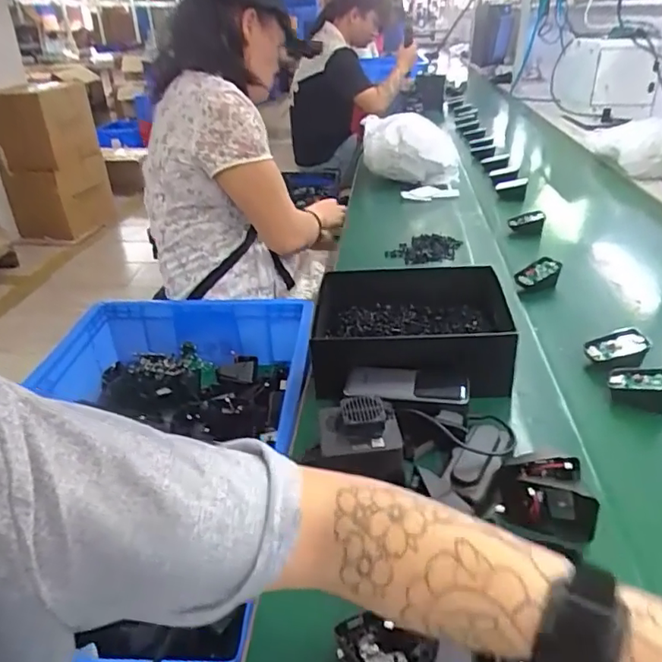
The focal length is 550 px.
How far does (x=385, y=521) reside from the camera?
0.301 meters

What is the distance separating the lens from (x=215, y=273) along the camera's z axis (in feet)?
3.442

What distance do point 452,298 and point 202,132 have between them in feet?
1.748

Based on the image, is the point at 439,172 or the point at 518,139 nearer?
the point at 439,172

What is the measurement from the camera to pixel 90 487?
0.748 feet

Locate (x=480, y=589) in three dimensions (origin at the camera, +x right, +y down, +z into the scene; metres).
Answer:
(0.075, 0.130, 0.274)

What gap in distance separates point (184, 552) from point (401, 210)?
3.779 feet

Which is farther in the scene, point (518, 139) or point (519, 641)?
point (518, 139)

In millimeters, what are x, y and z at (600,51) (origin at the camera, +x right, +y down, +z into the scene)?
(902, -938, 1833)

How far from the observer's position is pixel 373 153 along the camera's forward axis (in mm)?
1451

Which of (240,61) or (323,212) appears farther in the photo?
(323,212)

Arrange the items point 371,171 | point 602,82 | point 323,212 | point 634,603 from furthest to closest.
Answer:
point 602,82 > point 371,171 > point 323,212 > point 634,603

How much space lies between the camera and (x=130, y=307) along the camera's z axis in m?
0.983

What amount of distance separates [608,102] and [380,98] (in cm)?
87.6

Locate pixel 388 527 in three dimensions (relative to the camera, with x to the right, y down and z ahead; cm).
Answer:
(3.1, 10.7, 29.8)

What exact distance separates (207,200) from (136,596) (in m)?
0.845

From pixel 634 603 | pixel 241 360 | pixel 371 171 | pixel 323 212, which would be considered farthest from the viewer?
pixel 371 171

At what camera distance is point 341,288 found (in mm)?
782

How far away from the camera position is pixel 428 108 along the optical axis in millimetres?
2519

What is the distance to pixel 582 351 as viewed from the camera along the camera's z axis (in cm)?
70.4

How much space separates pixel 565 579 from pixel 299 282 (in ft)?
3.009

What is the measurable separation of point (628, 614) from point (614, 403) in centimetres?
41.9

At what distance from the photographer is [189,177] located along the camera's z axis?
990mm
